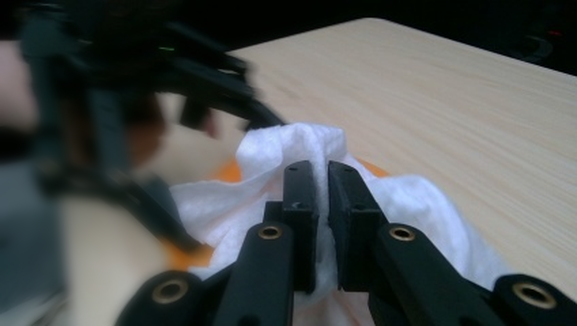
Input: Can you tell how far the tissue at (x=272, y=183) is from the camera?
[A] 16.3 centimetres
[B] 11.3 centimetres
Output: B
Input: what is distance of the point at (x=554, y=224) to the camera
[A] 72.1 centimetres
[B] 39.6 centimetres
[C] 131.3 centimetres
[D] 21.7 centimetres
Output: D
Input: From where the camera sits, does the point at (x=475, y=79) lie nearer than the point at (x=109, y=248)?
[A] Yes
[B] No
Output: B
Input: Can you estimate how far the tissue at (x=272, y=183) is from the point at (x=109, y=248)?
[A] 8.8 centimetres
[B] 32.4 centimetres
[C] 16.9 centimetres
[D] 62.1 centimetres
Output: C
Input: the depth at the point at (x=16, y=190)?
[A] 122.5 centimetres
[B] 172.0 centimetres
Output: A
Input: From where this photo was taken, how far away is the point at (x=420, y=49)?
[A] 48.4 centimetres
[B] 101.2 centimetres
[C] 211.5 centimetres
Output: A
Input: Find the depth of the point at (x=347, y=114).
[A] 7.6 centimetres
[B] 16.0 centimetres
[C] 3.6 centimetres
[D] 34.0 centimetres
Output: D
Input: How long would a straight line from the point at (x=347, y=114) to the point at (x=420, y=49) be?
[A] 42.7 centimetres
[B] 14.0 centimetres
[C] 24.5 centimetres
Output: C
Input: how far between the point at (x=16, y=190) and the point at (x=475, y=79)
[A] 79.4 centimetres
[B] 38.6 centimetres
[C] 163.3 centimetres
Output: C
